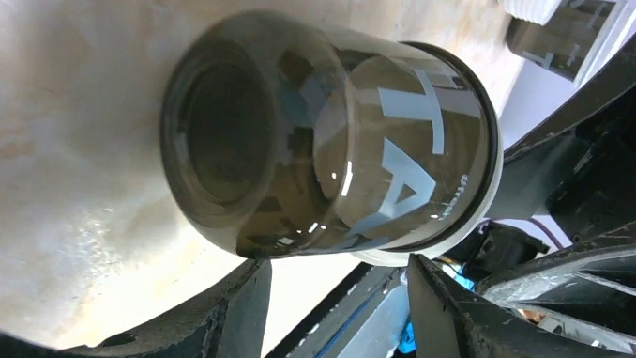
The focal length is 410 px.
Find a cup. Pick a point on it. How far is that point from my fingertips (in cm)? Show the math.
Where the fingertips would meet: pixel (337, 264), depth ≈ 14.9 cm
Cup: pixel (332, 146), depth ≈ 10.0 cm
Ahead = object depth - fingertip depth = 10.0 - 14.9 = -4.9 cm
Right of the fingertips ≈ -0.1 cm
Down from the fingertips ≈ -3.5 cm
Total distance = √(ahead² + right² + down²) = √((-4.9)² + (-0.1)² + (-3.5)²) = 6.0 cm
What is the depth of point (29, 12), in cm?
8.3
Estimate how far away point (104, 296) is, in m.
0.14
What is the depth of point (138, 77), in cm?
11.0
